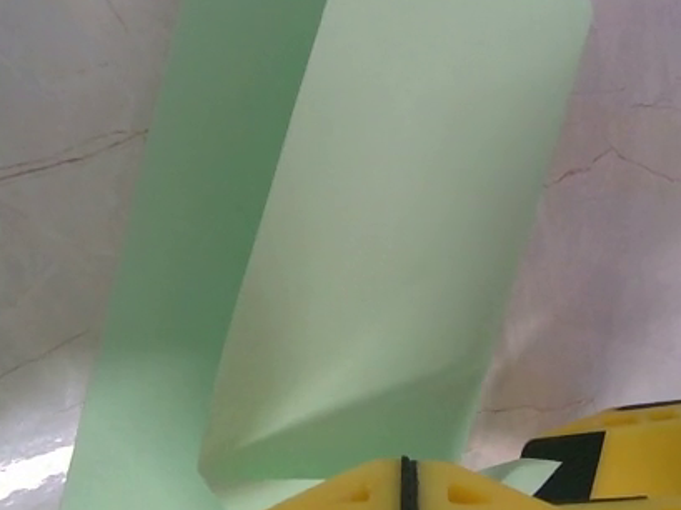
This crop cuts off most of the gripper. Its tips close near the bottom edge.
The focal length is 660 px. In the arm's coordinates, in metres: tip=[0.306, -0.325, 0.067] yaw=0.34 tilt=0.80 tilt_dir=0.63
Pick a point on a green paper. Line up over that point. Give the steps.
Green paper: at (139, 505)
Where the gripper would land: (239, 392)
Error right in the picture: about -0.021 m
Error up in the picture: about -0.016 m
Picture right, in the arm's axes = (cos(yaw), sin(yaw)) = (cos(0.34), sin(0.34)) = (0.943, 0.333)
Picture up, in the arm's axes = (-sin(yaw), cos(yaw)) = (-0.333, 0.943)
Move = error right * picture right + error up * picture up = -0.021 * (0.943, 0.333) + (-0.016) * (-0.333, 0.943) = (-0.014, -0.022) m
New position = tip + move = (0.306, -0.325) + (-0.014, -0.022) = (0.292, -0.347) m
Distance to move = sqrt((-0.014)^2 + (-0.022)^2) = 0.026 m
Lined up to begin with (within 0.02 m)? 0.026 >= 0.02, so no
